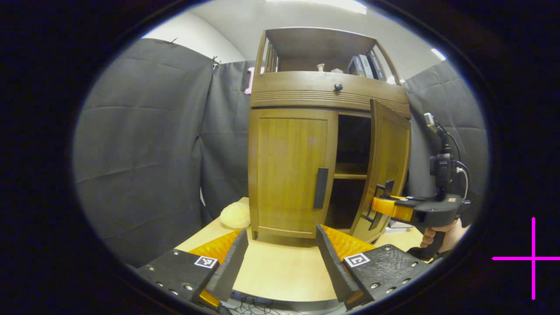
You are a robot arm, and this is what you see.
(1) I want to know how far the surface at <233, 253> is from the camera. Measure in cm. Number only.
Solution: 7.2
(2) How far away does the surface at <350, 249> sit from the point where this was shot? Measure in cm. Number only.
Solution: 6.7
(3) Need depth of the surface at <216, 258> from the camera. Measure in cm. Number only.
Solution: 6.0
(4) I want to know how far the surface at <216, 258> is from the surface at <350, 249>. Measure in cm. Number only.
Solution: 8.8
